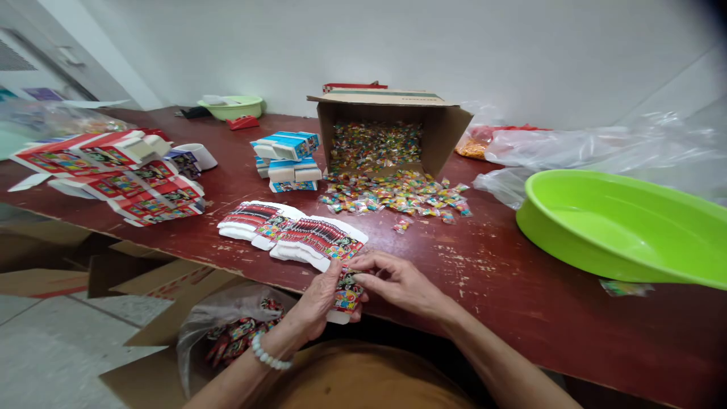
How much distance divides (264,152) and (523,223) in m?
0.696

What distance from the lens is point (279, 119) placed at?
1.172 metres

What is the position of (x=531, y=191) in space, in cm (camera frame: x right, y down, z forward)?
(36.6, -3.2, 38.8)

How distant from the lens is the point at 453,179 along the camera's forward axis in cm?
65.5

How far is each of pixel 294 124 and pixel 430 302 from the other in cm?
123.7

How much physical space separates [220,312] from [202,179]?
23.96 inches

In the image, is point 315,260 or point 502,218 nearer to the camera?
point 315,260

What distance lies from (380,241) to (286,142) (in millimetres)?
403

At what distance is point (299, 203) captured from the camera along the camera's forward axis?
1.721 ft

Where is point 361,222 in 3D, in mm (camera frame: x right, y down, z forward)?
(-2, 68, 466)

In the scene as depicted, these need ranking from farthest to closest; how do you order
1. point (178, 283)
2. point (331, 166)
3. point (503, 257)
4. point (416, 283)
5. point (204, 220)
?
1. point (178, 283)
2. point (331, 166)
3. point (204, 220)
4. point (503, 257)
5. point (416, 283)

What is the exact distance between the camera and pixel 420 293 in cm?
21.6

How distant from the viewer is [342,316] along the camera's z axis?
0.266m

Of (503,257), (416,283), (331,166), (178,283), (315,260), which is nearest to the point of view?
(416,283)

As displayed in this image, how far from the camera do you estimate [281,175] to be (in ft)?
1.552

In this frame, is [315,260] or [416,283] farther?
[315,260]

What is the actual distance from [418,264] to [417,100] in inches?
23.17

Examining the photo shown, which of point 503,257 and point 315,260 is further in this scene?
point 503,257

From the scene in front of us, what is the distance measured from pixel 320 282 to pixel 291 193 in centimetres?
39.9

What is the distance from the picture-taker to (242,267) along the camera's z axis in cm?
37.1

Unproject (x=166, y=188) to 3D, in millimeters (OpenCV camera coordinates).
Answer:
(-431, -41, 394)

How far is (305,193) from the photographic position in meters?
0.566

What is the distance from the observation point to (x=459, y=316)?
205mm
